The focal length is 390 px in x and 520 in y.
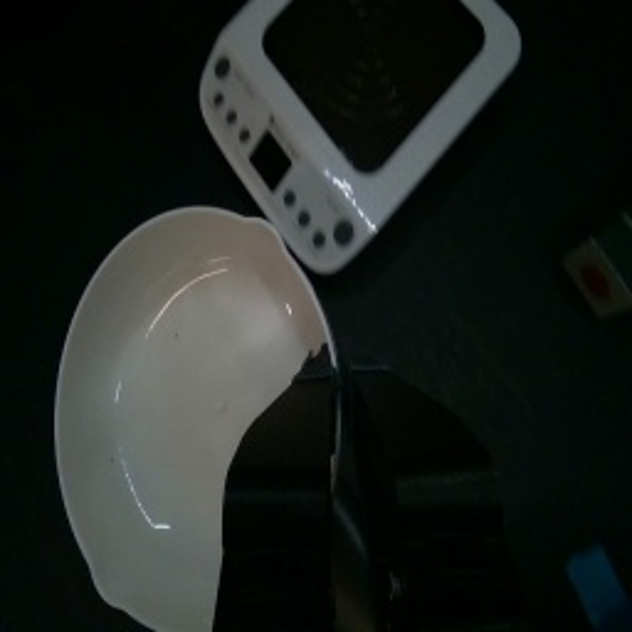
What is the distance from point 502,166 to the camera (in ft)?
0.852

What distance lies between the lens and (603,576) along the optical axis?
8.82 inches

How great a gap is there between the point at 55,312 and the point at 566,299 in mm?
348

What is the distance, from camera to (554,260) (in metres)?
0.248

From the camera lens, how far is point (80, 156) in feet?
0.955

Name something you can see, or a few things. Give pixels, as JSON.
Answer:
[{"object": "white slab", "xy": [366, 99]}]

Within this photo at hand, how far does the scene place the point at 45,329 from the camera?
0.275 meters

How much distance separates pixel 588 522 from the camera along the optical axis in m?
0.229

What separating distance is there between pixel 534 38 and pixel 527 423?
0.660ft

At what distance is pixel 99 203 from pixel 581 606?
370 mm

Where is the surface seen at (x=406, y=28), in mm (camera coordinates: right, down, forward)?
(56, -136, 245)

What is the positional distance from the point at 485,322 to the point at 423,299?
40 mm

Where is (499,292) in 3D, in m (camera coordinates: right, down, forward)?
(0.117, -0.010, 0.249)

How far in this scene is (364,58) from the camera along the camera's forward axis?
245mm

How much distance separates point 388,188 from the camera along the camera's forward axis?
0.757 feet
